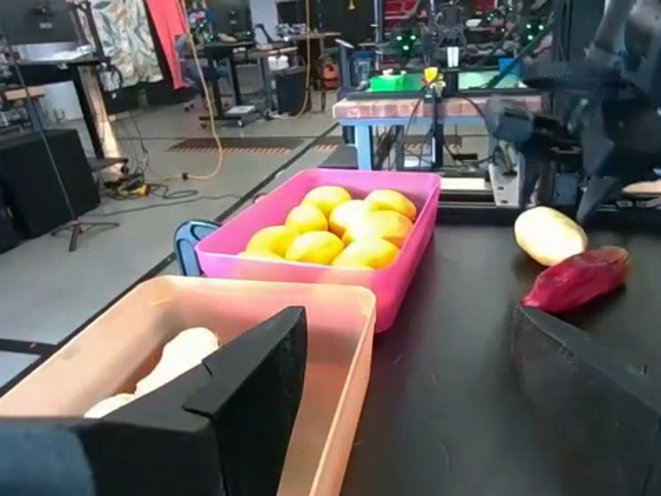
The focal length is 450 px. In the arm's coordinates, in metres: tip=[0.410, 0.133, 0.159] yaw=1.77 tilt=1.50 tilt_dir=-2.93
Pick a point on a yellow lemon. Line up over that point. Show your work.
Yellow lemon: at (306, 219)
Where the gripper would land: below the picture
Error right in the picture ≈ -0.097 m
Error up in the picture ≈ 0.382 m
Picture right, in the arm's axes = (cos(yaw), sin(yaw)) = (cos(1.77), sin(1.77)) = (-0.198, 0.980)
Picture up, in the arm's axes = (-sin(yaw), cos(yaw)) = (-0.980, -0.198)
Move = error right * picture right + error up * picture up = -0.097 * (-0.198, 0.980) + 0.382 * (-0.980, -0.198) = (-0.355, -0.171) m
New position = tip + move = (0.410, 0.133) + (-0.355, -0.171) = (0.055, -0.038) m
Length of the move = sqrt((-0.355)^2 + (-0.171)^2) = 0.394 m
Lined up before the move (within 0.02 m)? 0.394 >= 0.02, so no
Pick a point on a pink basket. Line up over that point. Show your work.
Pink basket: at (391, 290)
Where the gripper would land: below the picture
Error right in the picture ≈ -0.006 m
Error up in the picture ≈ 0.230 m
Picture right, in the arm's axes = (cos(yaw), sin(yaw)) = (cos(1.77), sin(1.77)) = (-0.198, 0.980)
Picture up, in the arm's axes = (-sin(yaw), cos(yaw)) = (-0.980, -0.198)
Move = error right * picture right + error up * picture up = -0.006 * (-0.198, 0.980) + 0.230 * (-0.980, -0.198) = (-0.224, -0.051) m
New position = tip + move = (0.410, 0.133) + (-0.224, -0.051) = (0.186, 0.082) m
Length of the move = sqrt((-0.224)^2 + (-0.051)^2) = 0.230 m
Lined up before the move (within 0.02 m)? 0.230 >= 0.02, so no
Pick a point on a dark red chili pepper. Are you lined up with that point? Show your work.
Dark red chili pepper: at (587, 274)
Where the gripper would land: below the picture
Error right in the picture ≈ 0.168 m
Error up in the picture ≈ 0.260 m
Picture right, in the arm's axes = (cos(yaw), sin(yaw)) = (cos(1.77), sin(1.77)) = (-0.198, 0.980)
Picture up, in the arm's axes = (-sin(yaw), cos(yaw)) = (-0.980, -0.198)
Move = error right * picture right + error up * picture up = 0.168 * (-0.198, 0.980) + 0.260 * (-0.980, -0.198) = (-0.288, 0.113) m
New position = tip + move = (0.410, 0.133) + (-0.288, 0.113) = (0.122, 0.246) m
Length of the move = sqrt((-0.288)^2 + 0.113^2) = 0.309 m
Lined up (within 0.02 m)? 0.309 >= 0.02, so no
